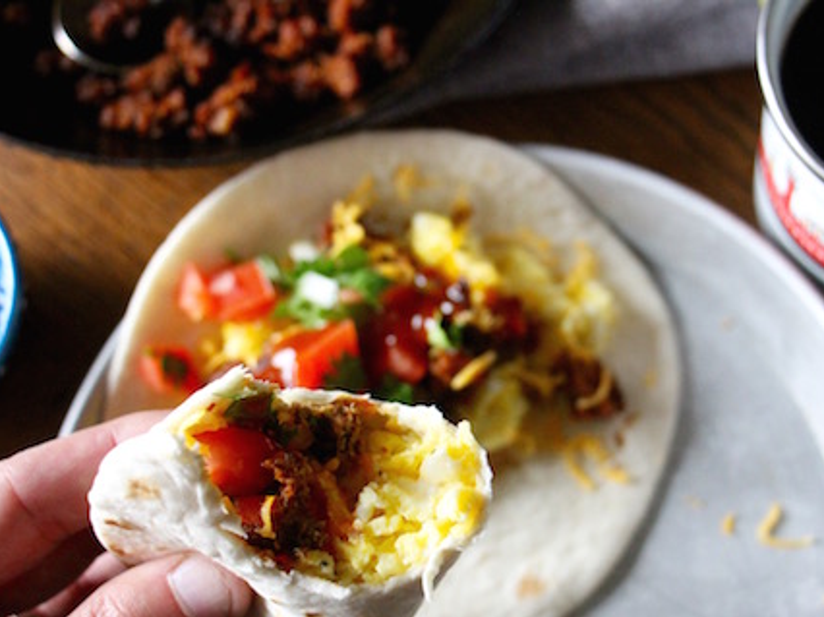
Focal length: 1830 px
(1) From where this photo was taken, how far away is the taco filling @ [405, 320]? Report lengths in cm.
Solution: 55.4 centimeters
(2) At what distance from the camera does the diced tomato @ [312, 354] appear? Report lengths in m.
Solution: 0.536 meters
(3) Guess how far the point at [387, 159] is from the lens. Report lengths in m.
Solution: 0.573 meters
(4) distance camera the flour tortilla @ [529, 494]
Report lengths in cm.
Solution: 56.0 centimeters
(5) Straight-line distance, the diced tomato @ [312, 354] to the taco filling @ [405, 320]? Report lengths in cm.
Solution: 3.4 centimeters
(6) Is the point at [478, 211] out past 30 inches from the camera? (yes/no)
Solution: no
